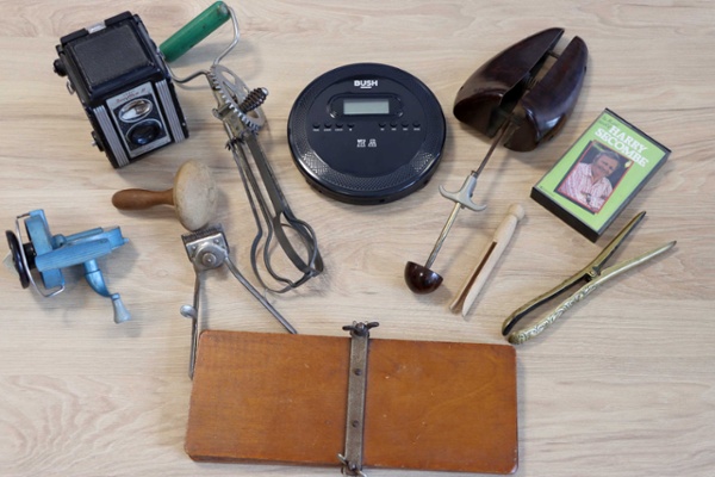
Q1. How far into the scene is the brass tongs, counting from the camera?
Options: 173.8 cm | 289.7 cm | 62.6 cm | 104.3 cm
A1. 104.3 cm

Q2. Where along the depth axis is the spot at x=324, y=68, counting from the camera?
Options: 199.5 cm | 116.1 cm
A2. 116.1 cm

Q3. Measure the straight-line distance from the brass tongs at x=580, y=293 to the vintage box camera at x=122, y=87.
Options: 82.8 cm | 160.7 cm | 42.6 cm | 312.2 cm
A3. 42.6 cm

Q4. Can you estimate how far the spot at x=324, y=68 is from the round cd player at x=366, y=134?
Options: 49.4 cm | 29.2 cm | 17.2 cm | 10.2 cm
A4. 10.2 cm

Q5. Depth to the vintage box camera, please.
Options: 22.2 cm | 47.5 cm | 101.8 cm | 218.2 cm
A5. 101.8 cm

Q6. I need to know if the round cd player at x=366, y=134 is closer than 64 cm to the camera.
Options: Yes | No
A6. No

